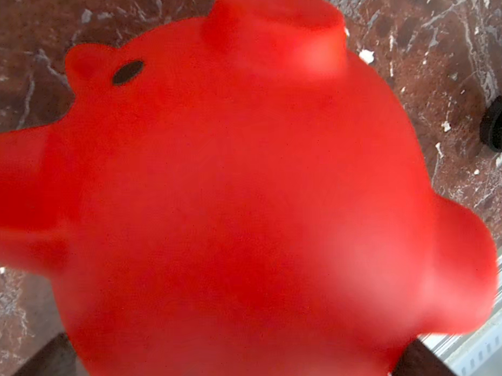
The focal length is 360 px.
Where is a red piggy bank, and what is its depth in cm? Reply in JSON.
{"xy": [220, 220], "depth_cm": 6.7}
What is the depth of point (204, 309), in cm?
6.8
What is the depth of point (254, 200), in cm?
6.7
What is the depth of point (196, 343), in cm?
7.0
